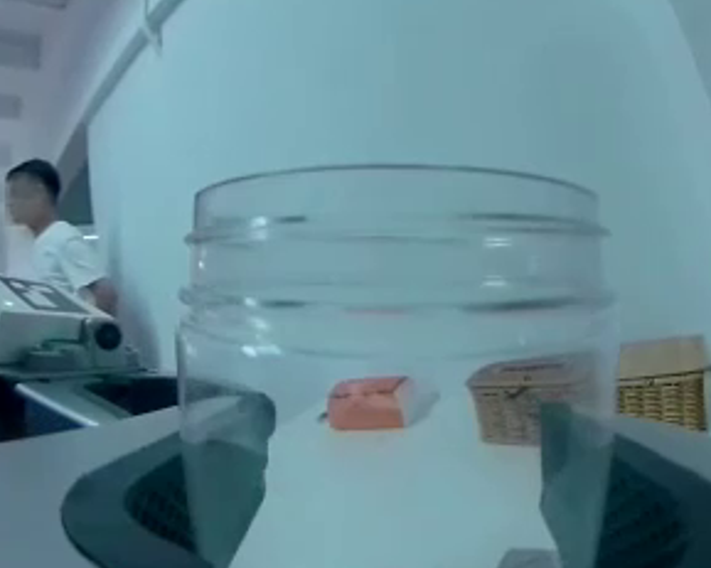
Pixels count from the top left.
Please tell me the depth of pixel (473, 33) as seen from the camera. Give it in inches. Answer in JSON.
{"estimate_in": 20.7}
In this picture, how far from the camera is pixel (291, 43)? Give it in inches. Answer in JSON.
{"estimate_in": 30.7}
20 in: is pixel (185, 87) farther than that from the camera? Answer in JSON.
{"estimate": true}
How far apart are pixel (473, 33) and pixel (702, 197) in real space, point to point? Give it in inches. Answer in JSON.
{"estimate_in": 18.0}
